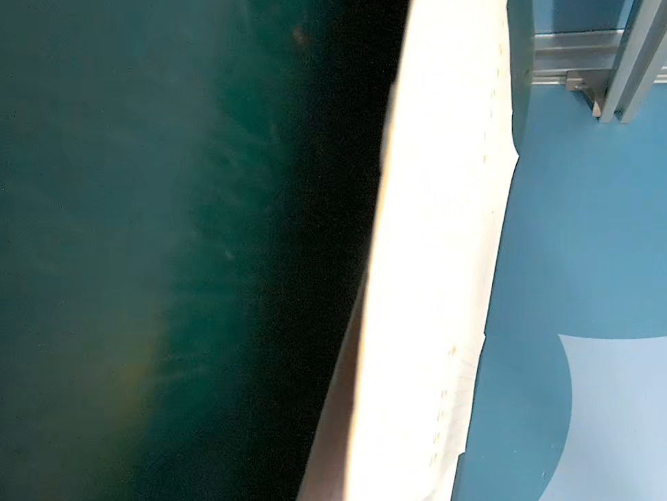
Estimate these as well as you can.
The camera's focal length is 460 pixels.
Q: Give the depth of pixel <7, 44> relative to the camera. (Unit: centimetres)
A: around 4.1 cm
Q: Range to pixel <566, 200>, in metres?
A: around 0.491 m
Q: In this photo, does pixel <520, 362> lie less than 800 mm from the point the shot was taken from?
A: yes
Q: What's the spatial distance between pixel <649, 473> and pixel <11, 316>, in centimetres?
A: around 59.1 cm
